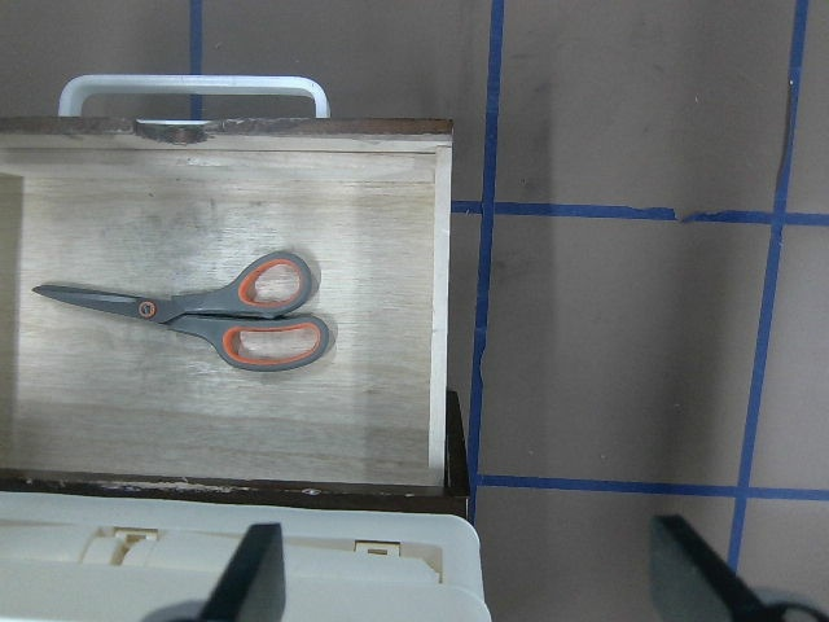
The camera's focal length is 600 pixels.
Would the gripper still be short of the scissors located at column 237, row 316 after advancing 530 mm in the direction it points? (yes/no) no
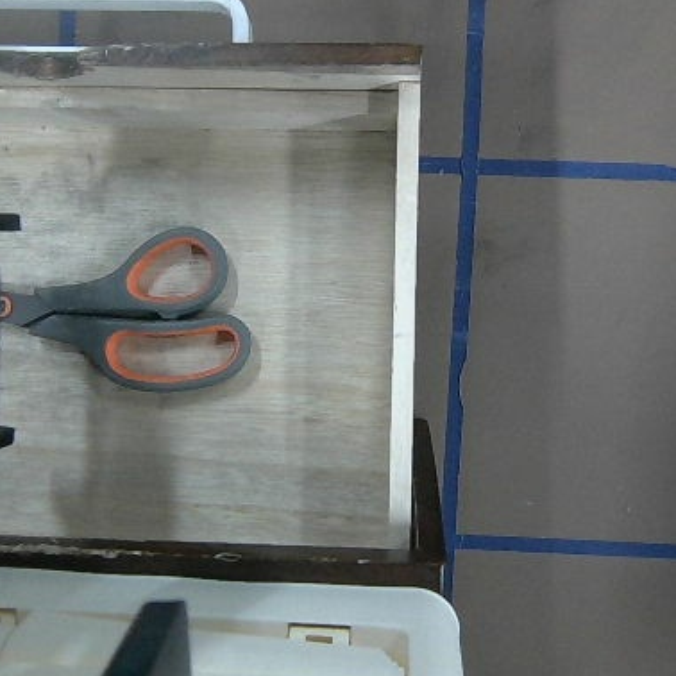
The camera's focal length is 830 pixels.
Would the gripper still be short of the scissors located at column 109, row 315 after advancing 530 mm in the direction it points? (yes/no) no
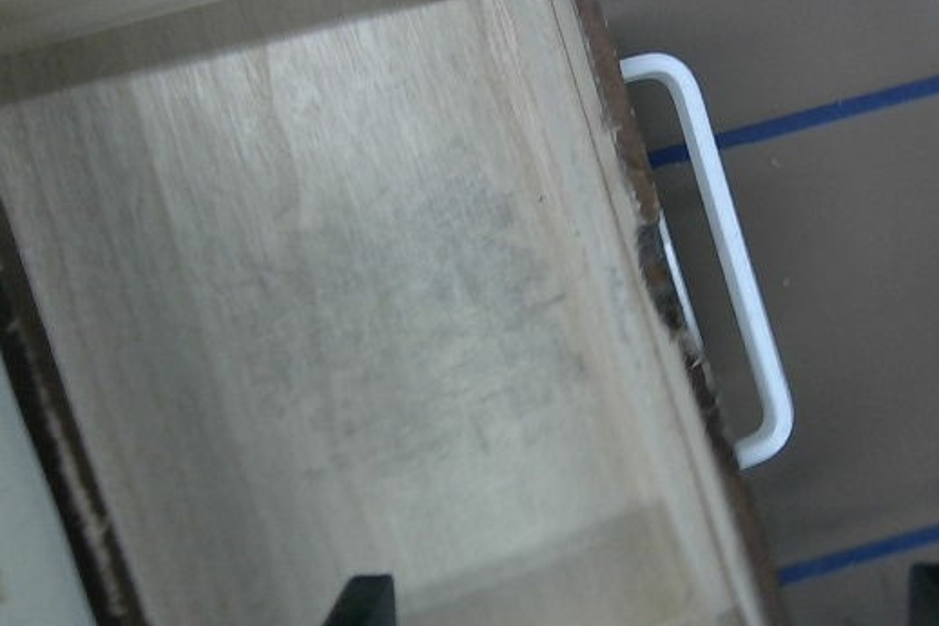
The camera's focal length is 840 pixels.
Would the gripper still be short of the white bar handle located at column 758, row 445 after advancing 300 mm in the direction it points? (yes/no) no
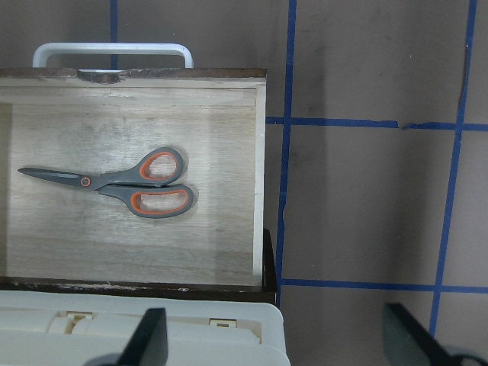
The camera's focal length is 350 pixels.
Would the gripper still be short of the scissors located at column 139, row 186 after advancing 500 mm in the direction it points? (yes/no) no
